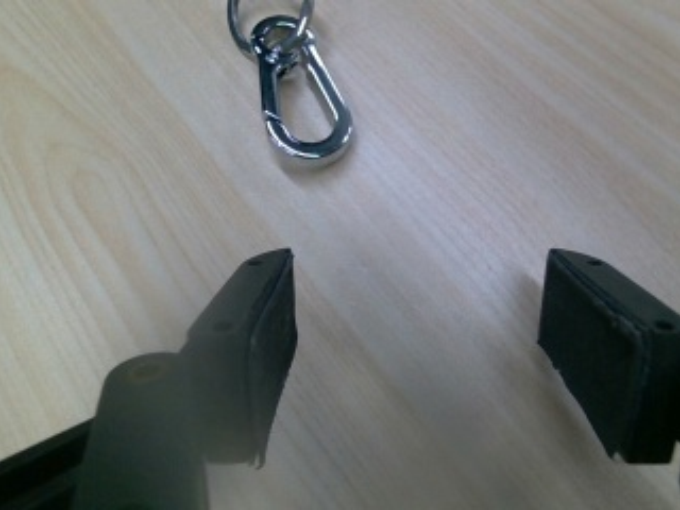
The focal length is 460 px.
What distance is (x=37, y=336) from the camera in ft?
0.45

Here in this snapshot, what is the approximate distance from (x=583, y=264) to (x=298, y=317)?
0.236 feet

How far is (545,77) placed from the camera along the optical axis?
0.12 metres

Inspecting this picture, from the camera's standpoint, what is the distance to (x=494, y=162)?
12.3 centimetres

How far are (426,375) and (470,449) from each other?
0.067 ft

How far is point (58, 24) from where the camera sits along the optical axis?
16.0cm

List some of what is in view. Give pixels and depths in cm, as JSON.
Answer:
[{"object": "clip", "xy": [300, 90], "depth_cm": 13.9}]

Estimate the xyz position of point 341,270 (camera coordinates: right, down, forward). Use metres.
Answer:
(0.001, 0.004, 0.125)

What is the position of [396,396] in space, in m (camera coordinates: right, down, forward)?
(0.014, 0.036, 0.116)

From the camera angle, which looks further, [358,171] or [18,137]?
[18,137]

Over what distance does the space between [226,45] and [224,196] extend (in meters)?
0.05

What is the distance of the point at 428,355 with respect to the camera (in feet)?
0.38

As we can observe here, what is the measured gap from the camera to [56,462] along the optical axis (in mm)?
64

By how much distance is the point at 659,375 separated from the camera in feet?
0.21

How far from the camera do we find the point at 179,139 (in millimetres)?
143

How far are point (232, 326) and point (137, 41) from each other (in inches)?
4.89

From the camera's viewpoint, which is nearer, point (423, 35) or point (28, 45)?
point (423, 35)

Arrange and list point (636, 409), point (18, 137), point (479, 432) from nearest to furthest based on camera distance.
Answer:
point (636, 409), point (479, 432), point (18, 137)
